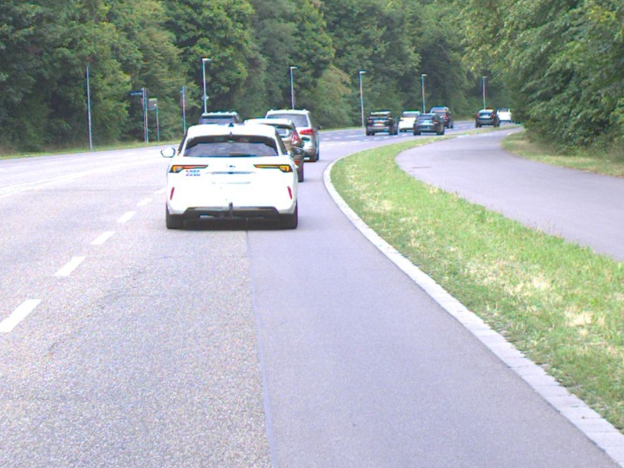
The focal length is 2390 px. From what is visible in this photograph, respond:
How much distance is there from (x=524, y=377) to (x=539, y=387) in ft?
1.64

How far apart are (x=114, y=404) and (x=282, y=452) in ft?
6.26

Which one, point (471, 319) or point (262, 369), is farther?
point (471, 319)

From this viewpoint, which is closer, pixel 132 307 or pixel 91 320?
pixel 91 320

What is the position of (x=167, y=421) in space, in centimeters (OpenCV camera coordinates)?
(-71, 92, 1178)

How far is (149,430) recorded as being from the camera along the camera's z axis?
1141cm

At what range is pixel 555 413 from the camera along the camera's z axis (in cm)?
1238

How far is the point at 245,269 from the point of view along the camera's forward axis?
75.6ft

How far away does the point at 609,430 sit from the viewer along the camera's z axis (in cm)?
1169

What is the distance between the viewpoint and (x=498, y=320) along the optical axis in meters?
17.5

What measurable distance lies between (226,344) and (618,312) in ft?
11.1

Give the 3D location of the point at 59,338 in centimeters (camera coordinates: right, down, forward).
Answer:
(-169, 70, 1606)

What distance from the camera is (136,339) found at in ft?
52.5

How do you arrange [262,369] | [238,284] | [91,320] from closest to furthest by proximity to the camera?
[262,369] < [91,320] < [238,284]

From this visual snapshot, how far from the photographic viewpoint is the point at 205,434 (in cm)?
1123

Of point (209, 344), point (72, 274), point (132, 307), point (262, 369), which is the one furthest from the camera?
point (72, 274)

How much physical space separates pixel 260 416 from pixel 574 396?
2.05 meters

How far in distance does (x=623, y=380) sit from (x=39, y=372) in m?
3.36

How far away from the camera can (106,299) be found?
19349 millimetres

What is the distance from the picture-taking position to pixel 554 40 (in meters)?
70.0

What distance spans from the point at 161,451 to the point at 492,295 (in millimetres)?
8973

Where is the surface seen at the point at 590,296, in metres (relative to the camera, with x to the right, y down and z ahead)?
(2.19, 0.49, 18.92)
